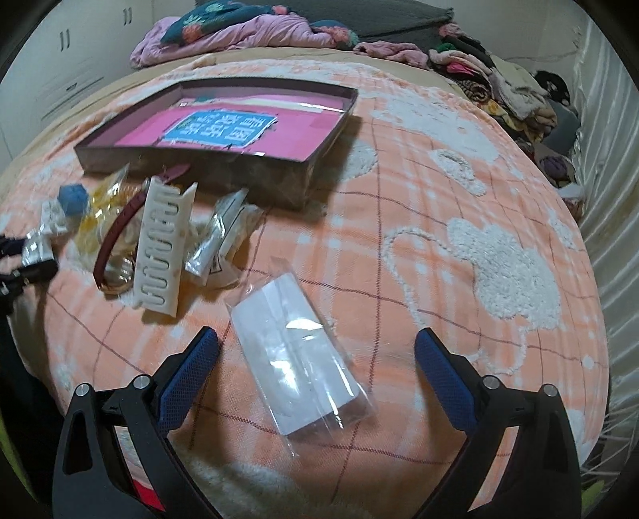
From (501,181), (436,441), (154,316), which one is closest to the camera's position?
(436,441)

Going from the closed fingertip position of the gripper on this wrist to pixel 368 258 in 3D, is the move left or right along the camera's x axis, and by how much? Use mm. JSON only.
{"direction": "right", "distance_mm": 30}

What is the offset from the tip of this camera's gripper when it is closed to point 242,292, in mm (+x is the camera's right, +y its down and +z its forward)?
(-43, -19, 4)

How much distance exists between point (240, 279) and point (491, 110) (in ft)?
5.588

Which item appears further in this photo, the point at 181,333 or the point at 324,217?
the point at 324,217

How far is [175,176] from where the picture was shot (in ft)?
0.415

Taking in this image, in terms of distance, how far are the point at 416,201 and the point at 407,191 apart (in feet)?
0.038

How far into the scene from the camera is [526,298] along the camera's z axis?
14.7 cm

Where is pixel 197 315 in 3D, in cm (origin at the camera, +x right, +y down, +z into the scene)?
(-6.7, 2.9, 12.3)

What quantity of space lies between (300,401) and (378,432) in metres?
0.045

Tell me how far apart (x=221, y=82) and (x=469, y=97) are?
1460 mm

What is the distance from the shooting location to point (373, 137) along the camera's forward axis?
0.243 metres

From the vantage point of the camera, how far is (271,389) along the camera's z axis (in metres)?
0.093

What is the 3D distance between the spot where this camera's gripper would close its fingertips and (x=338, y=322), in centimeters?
1.3

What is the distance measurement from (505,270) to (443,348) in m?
0.124

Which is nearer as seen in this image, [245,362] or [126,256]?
[245,362]

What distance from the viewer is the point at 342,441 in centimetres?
9.2

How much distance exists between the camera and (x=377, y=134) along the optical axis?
25.2 centimetres

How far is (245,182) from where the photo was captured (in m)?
0.158

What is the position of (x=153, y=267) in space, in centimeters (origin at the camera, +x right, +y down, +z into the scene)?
(-8.7, 0.3, 10.9)

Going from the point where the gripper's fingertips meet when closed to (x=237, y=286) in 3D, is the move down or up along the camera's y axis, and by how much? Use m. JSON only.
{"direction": "up", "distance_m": 0.023}

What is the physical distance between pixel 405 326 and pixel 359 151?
0.172 meters

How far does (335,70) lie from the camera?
0.523m

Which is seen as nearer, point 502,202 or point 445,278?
point 445,278

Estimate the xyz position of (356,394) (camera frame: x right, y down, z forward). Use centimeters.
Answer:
(1.4, 4.8, 7.9)

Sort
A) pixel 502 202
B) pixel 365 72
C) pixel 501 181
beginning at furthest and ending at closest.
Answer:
1. pixel 365 72
2. pixel 501 181
3. pixel 502 202

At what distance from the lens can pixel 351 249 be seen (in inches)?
5.95
